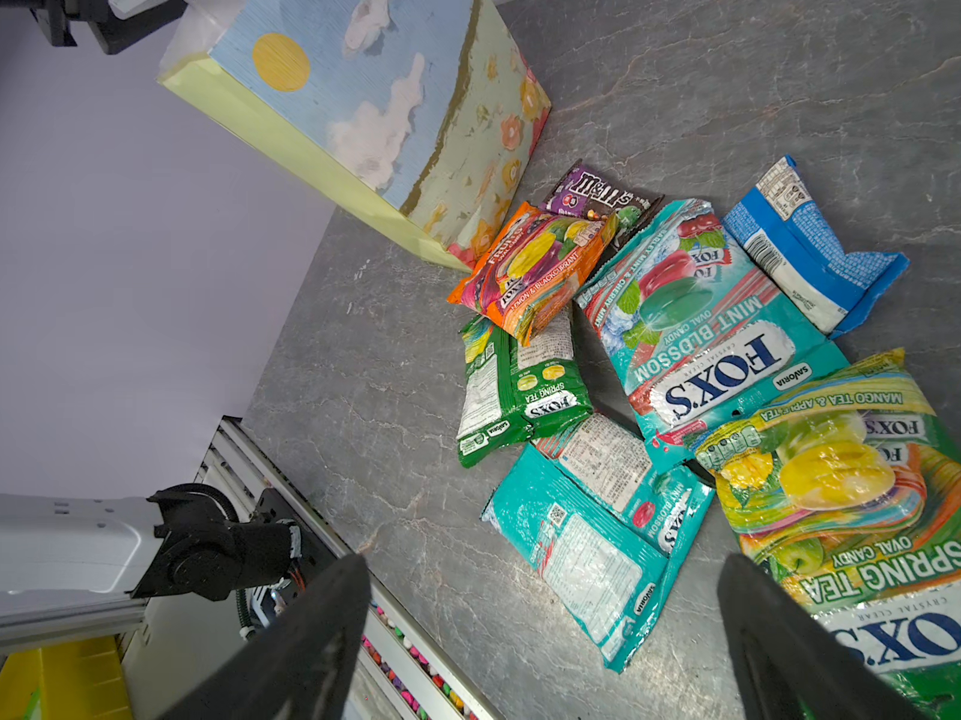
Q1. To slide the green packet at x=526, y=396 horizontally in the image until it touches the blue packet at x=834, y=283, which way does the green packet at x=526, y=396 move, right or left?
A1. Right

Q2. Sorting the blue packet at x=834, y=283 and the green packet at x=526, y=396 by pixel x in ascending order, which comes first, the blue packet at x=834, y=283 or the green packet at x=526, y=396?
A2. The green packet

